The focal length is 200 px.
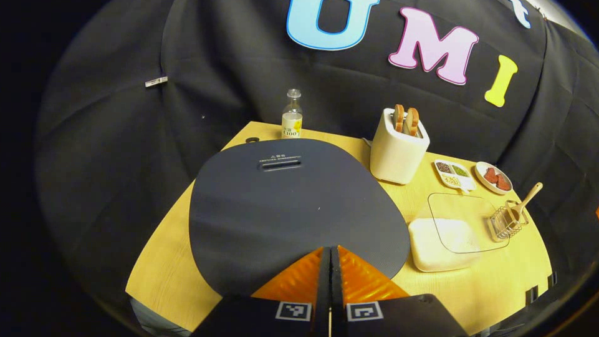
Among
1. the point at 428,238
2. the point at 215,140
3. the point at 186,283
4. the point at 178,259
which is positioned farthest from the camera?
the point at 215,140

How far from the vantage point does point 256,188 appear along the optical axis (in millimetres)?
208

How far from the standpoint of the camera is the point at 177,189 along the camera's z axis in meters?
0.836

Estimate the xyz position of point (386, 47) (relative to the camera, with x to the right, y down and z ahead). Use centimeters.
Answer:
(27.9, -46.8, 51.1)

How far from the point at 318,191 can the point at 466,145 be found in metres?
0.902

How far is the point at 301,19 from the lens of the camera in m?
0.487

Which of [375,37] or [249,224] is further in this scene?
[375,37]

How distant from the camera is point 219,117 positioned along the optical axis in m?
0.737

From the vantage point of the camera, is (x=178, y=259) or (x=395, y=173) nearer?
(x=178, y=259)

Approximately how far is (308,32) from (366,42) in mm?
200

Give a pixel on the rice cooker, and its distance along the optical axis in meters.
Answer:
(293, 201), 0.197 meters

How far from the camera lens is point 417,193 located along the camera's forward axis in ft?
1.587

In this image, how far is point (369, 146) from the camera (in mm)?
640

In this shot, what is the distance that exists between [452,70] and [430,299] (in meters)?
0.837

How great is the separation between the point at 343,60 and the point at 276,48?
9.21 inches

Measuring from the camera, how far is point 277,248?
6.22 inches

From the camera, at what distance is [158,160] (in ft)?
2.315

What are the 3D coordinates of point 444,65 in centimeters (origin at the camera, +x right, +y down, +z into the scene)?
(52.1, -43.7, 49.8)
